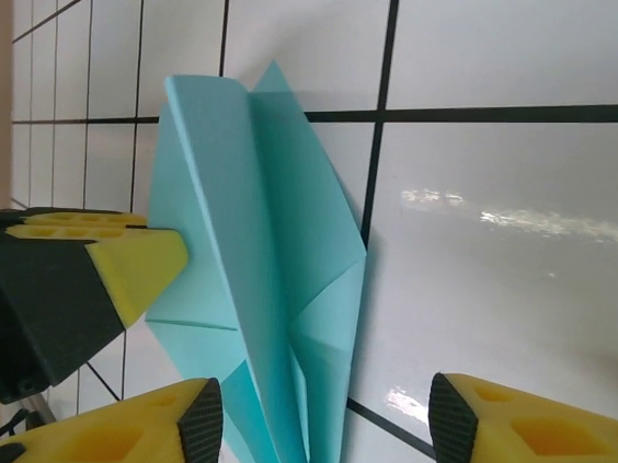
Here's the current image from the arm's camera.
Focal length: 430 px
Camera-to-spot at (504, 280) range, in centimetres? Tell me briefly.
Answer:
The depth is 11.4 centimetres.
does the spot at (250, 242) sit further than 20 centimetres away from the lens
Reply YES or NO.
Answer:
NO.
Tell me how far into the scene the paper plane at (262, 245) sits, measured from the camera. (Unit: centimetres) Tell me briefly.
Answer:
Roughly 15.8 centimetres.
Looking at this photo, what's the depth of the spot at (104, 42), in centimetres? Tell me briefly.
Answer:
Around 32.4 centimetres.
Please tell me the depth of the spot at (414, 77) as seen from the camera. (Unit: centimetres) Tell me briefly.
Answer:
Estimated at 13.3 centimetres.
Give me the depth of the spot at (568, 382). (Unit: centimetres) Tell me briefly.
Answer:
10.3 centimetres or so.
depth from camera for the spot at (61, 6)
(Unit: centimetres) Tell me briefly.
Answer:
The camera is 40.4 centimetres from the spot at (61, 6).
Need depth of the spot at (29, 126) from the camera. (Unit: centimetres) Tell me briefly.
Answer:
I'd say 50.9 centimetres.
